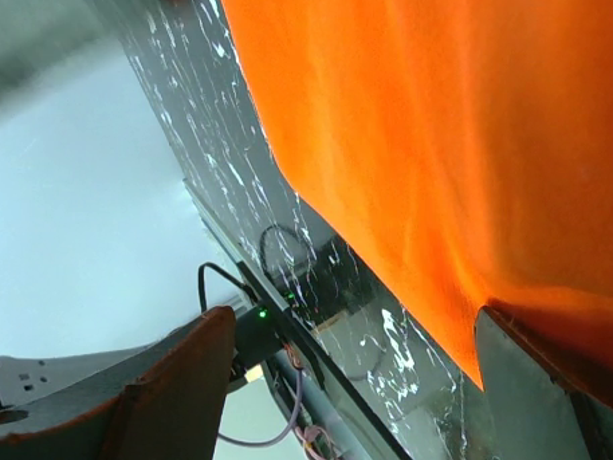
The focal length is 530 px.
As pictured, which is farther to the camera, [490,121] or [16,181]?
[16,181]

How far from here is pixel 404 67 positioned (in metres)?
0.122

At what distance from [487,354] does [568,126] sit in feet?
0.236

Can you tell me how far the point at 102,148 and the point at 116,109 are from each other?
0.059 metres

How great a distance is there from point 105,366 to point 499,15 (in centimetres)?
48.3

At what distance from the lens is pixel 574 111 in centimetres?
8.0

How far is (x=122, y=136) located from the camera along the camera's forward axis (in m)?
0.752

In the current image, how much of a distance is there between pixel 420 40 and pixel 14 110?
0.687 meters

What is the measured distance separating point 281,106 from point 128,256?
726mm

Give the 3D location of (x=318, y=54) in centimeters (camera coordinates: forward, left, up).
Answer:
(15.8, -0.4, 5.2)

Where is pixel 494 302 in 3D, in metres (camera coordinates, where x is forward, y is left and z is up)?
(0.133, -0.049, -0.019)

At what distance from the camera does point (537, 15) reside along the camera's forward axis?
78mm

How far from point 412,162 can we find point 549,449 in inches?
3.15

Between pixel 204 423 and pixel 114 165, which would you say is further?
pixel 114 165

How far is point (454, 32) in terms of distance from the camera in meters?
0.097

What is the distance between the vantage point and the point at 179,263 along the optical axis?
921mm

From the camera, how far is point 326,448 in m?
0.922

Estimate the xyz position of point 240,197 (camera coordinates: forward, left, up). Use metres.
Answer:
(0.473, 0.057, 0.028)

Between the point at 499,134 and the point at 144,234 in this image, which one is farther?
the point at 144,234

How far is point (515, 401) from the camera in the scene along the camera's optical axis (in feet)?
0.359

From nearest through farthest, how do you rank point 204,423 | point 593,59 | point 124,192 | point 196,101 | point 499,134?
point 593,59, point 499,134, point 204,423, point 196,101, point 124,192

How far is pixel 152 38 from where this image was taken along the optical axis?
456 mm

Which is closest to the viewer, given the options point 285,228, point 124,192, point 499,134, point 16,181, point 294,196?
point 499,134
